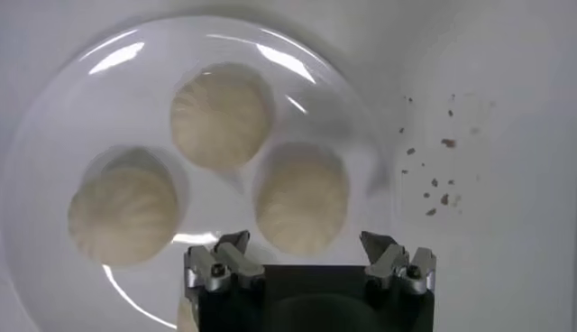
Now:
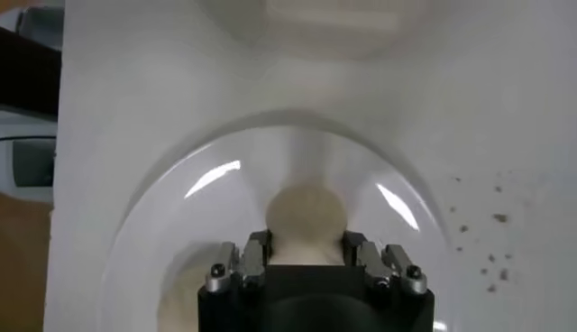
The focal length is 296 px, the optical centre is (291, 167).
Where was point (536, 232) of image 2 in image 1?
[483, 159]
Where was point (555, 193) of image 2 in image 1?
[506, 121]
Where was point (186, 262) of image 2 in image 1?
[110, 169]
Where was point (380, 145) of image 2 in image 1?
[331, 57]
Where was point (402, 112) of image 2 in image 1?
[358, 22]
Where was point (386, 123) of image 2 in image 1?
[339, 32]
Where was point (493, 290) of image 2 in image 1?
[434, 214]
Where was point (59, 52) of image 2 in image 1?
out of view
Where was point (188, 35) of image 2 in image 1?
out of view
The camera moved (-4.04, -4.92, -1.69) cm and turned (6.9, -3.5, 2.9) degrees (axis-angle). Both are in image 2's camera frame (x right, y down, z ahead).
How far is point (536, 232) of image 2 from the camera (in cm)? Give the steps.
Same point in image 1: (483, 159)
Lens distortion: small
With the camera's turn undone = (483, 159) rotated by (-6.9, 3.5, -2.9) degrees = (510, 185)
Parallax in y = 185 - 232 = -47 px
Pixels from centre = 185 - 167 = 18 px
Depth = (focal length * move down - pixels from centre * move ahead) / parallax = (296 * (-4.92) - 18 * (-1.69)) / (-47) = (-1456.32 - (-30.42)) / (-47) = -1425.9 / (-47) = 30.3 cm
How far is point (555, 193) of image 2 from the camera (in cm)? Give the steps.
Same point in image 1: (506, 121)
Lens distortion: small
With the camera's turn undone = (506, 121) rotated by (-6.9, 3.5, -2.9) degrees = (530, 144)
Parallax in y = 144 - 193 = -49 px
Pixels from centre = 144 - 167 = -23 px
Depth = (focal length * move down - pixels from centre * move ahead) / parallax = (296 * (-4.92) - (-23) * (-1.69)) / (-49) = (-1456.32 - 38.87) / (-49) = -1495.19 / (-49) = 30.5 cm
